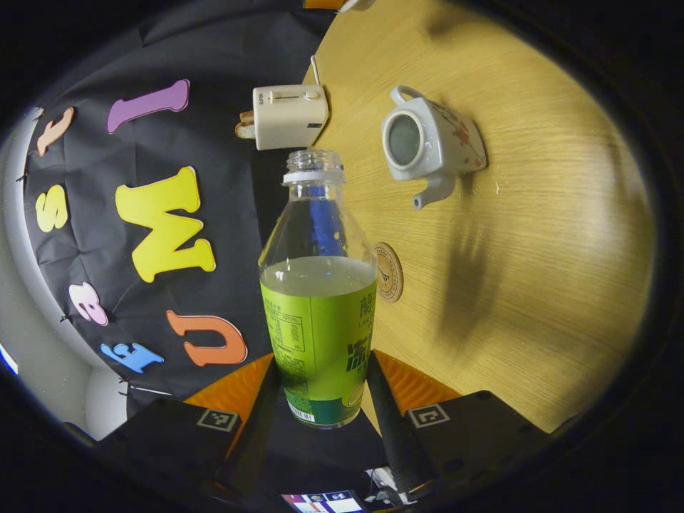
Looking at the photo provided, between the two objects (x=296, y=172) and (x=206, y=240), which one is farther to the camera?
(x=206, y=240)

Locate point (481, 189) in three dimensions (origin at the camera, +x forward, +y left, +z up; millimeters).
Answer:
(159, -119, 64)

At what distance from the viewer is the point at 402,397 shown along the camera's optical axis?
0.081 m

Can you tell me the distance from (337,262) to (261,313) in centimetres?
69.3

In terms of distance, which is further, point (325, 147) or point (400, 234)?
point (325, 147)

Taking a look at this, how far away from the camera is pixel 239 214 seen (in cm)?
59.7

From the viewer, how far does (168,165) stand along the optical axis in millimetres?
476

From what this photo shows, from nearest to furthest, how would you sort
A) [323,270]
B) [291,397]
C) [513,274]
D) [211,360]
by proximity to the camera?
[323,270]
[291,397]
[513,274]
[211,360]

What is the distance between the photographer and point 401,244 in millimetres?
295

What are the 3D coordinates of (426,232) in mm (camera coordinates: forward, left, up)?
(244, -96, 31)

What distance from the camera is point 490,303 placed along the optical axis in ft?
0.555

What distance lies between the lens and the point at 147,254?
529mm

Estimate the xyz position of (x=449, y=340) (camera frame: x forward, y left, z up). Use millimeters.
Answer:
(226, -126, -109)

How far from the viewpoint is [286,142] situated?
0.452 meters

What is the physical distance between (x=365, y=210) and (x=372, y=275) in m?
0.286

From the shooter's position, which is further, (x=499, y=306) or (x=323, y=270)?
(x=499, y=306)

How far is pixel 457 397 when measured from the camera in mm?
74

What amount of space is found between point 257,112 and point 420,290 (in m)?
0.449

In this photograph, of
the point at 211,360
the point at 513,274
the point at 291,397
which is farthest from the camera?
the point at 211,360

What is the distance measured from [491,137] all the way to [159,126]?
807mm

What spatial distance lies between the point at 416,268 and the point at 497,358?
6.23 inches

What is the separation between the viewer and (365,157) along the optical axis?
12.94 inches

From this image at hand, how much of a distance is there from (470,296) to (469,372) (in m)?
0.101
